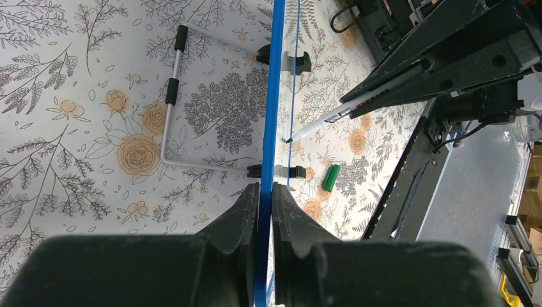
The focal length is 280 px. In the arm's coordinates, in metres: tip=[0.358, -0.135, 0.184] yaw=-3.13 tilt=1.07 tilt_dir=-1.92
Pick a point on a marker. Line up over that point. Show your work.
Marker: at (343, 110)
Spot straight below the gripper: (183, 185)
Error right in the image ~ 0.097 m
Error up in the image ~ 0.065 m
Image right, in the arm's axes = (cos(yaw), sin(yaw)) = (cos(-3.13), sin(-3.13)) = (-1.000, -0.012)
Image up, in the arm's axes = (-sin(yaw), cos(yaw)) = (0.012, -1.000)
Move = error right * image right + error up * image up = 0.097 * (-1.000, -0.012) + 0.065 * (0.012, -1.000) = (-0.096, -0.066) m
Goal = tip + move = (0.358, -0.135) + (-0.096, -0.066) = (0.262, -0.201) m
Distance to move = sqrt((-0.096)**2 + (-0.066)**2) = 0.116 m
Lined up before the move (within 0.02 m)? 0.116 >= 0.02, so no
